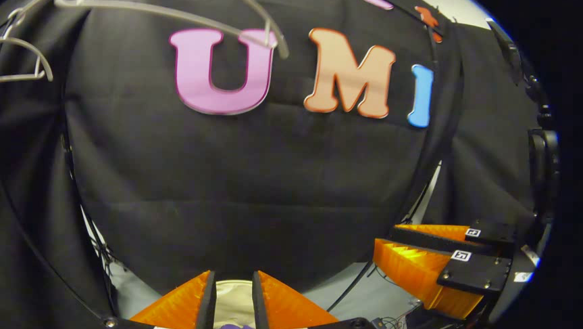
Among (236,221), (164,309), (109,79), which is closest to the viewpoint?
(164,309)

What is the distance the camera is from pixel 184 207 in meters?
0.32

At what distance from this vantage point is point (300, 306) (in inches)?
3.66

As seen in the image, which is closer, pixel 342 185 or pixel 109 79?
pixel 109 79

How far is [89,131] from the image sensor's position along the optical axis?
216 millimetres

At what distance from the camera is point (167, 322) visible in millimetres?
59

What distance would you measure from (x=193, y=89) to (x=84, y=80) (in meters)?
0.18

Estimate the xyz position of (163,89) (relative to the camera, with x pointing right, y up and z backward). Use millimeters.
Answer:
(-168, 122, -242)

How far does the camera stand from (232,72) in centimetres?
26.6

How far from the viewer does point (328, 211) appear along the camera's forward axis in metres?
0.41

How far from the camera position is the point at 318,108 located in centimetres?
31.5

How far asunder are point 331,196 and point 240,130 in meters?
0.21

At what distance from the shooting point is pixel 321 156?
0.35 meters

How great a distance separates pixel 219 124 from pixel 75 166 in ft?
0.86

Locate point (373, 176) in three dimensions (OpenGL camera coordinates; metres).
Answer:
(0.163, -0.023, -0.402)

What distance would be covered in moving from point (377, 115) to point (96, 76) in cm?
45.2

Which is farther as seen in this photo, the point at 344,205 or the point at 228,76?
the point at 344,205

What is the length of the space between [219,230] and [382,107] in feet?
1.25

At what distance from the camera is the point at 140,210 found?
290mm

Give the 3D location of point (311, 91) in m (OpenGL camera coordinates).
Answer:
(0.033, 0.120, -0.301)

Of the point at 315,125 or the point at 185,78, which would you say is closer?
the point at 185,78

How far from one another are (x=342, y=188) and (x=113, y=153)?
0.40 metres

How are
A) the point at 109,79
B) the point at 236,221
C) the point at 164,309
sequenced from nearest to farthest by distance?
the point at 164,309 → the point at 109,79 → the point at 236,221
